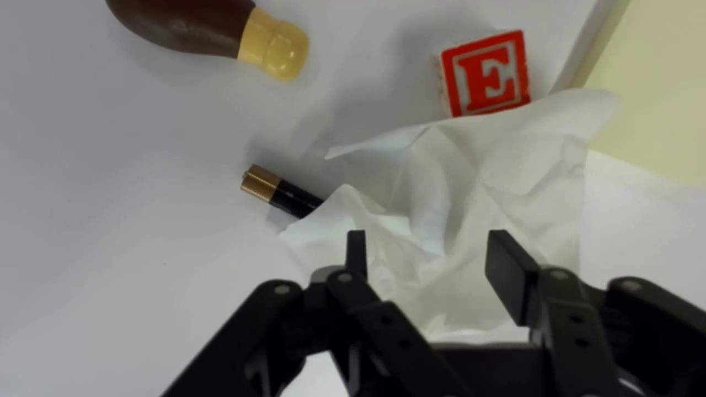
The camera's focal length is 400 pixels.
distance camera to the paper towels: 17 cm
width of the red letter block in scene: 3 cm
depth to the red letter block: 15 cm
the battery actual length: 4 cm
